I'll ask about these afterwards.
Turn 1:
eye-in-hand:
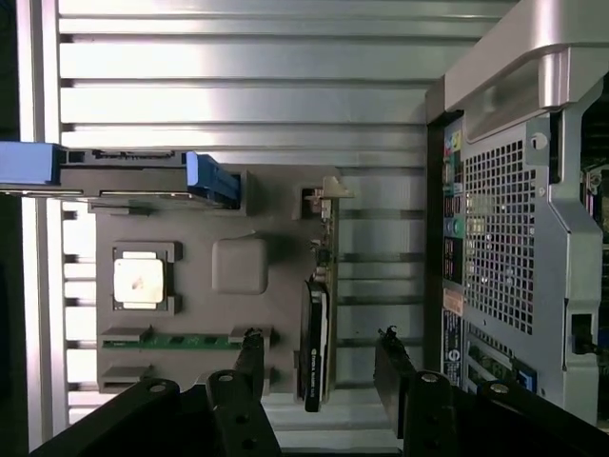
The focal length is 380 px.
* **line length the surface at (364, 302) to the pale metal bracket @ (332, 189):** 16.2cm
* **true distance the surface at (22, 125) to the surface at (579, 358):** 44.7cm
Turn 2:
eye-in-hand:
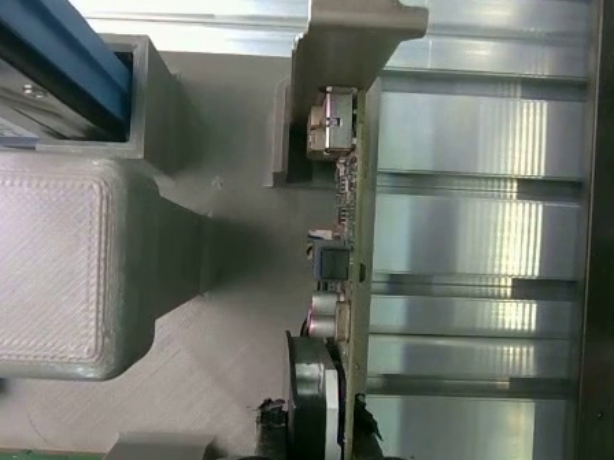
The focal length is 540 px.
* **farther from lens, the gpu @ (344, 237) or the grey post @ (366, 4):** the gpu
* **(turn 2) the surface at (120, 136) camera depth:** 16.5cm
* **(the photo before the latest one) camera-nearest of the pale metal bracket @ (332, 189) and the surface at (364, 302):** the pale metal bracket @ (332, 189)
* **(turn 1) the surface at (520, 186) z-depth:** 22.0cm
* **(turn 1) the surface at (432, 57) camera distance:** 33.7cm
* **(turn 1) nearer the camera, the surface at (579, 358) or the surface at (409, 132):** the surface at (579, 358)
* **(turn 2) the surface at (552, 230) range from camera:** 21.3cm
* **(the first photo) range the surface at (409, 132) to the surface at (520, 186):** 14.0cm
